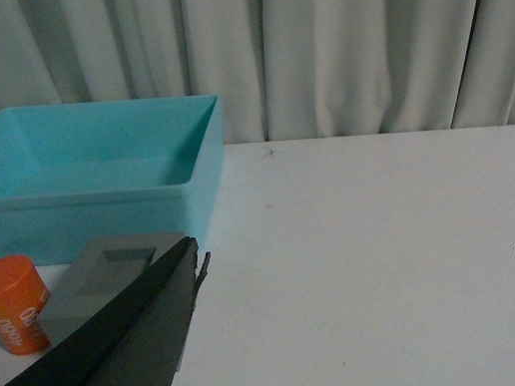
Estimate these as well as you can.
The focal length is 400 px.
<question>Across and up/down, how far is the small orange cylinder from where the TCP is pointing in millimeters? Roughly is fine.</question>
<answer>Aligning the claw with the small orange cylinder in the end effector's frame takes 255 millimetres to the left and 204 millimetres down.</answer>
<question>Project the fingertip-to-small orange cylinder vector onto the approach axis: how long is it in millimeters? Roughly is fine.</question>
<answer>In the pointing direction, the distance still to close between the jaws and the small orange cylinder is 152 millimetres.</answer>
